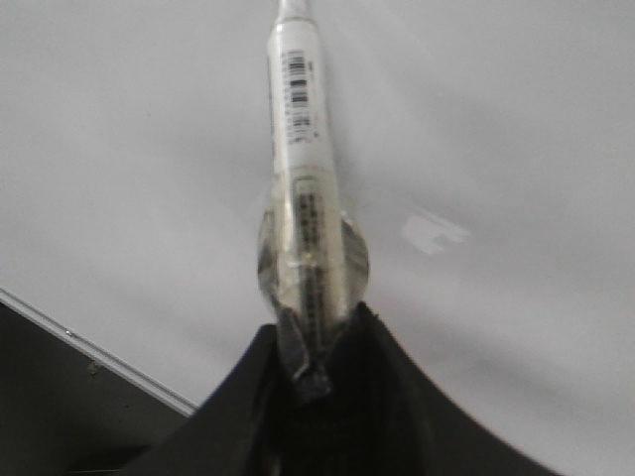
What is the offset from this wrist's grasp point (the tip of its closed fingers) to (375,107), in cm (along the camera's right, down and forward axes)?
(1.5, -6.7, 2.9)

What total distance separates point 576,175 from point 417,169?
4.3cm

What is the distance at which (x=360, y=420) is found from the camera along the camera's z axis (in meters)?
0.074

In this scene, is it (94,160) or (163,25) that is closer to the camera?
(163,25)

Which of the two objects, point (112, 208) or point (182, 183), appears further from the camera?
point (112, 208)

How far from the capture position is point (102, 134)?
0.686 feet

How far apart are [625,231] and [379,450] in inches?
4.10

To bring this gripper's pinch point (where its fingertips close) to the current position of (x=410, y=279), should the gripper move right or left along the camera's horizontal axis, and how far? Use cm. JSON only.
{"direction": "right", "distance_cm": 3.2}

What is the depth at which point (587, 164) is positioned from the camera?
0.127 m

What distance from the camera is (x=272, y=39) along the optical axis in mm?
133

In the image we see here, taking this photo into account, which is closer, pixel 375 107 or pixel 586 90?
pixel 586 90

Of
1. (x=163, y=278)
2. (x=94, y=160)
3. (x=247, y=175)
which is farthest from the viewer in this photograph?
(x=163, y=278)

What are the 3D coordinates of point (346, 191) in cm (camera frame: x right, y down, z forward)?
(1.1, -1.2, 16.8)

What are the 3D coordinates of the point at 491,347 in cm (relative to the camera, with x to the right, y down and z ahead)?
(6.4, 4.4, 17.7)

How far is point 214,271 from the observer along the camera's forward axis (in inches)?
8.96

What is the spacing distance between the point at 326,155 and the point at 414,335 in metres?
0.108

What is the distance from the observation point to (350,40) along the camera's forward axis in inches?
5.43

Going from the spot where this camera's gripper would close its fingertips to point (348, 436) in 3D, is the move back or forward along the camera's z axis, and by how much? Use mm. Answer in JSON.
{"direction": "back", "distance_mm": 47}

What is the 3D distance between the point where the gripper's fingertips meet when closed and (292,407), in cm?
3.7

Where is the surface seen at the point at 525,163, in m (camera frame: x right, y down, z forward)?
(0.057, -0.017, 0.134)

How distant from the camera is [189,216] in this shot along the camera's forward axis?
214mm

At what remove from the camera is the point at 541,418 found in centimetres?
18.6

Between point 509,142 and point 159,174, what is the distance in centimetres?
13.9

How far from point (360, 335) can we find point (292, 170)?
38 millimetres

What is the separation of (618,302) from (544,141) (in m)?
0.056

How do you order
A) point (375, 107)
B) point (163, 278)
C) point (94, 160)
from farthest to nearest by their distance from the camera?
1. point (163, 278)
2. point (94, 160)
3. point (375, 107)

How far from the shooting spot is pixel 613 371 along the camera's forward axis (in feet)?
0.522
